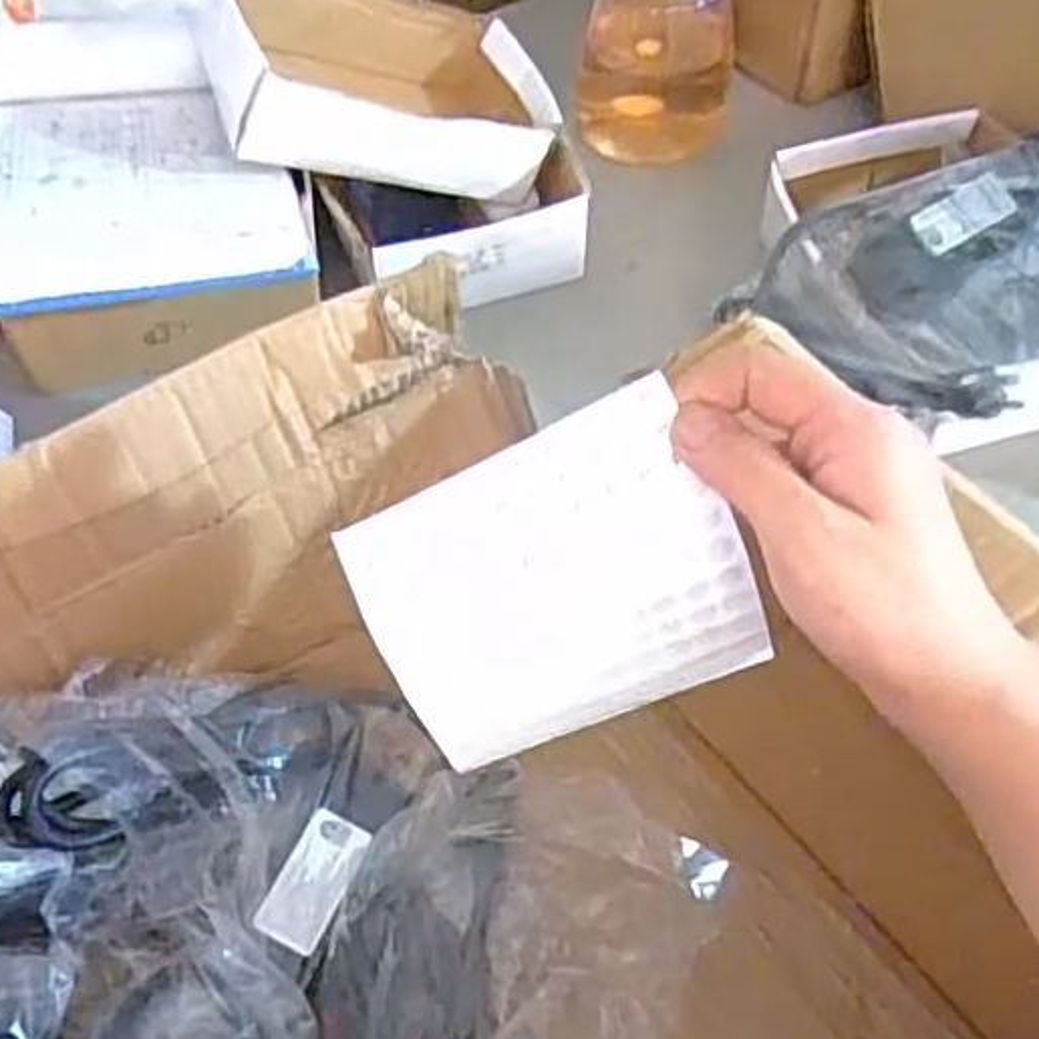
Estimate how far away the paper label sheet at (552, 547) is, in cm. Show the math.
Endpoints: (389, 672), (728, 504)
Actual size ≈ 13.3 cm
Size in the image = √((728 - 389)² + (672 - 504)²) = 378 px
Focal length ≈ 1140 px
Distance = focal length · actual size / size in the image = 1140 · 13.3 / 378 = 40.1 cm
